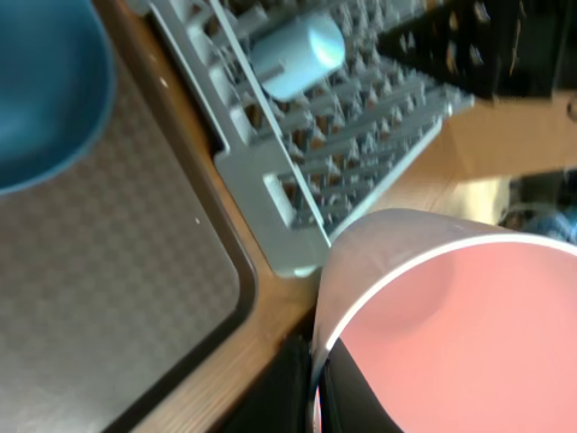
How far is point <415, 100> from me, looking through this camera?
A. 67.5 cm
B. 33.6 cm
A. 67.5 cm
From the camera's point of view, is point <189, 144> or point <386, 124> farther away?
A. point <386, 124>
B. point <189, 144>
A. point <386, 124>
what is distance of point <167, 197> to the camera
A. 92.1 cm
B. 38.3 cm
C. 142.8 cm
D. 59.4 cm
B. 38.3 cm
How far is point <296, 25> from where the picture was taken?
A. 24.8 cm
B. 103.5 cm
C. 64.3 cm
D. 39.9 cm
D. 39.9 cm
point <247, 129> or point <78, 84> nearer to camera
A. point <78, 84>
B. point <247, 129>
A. point <78, 84>
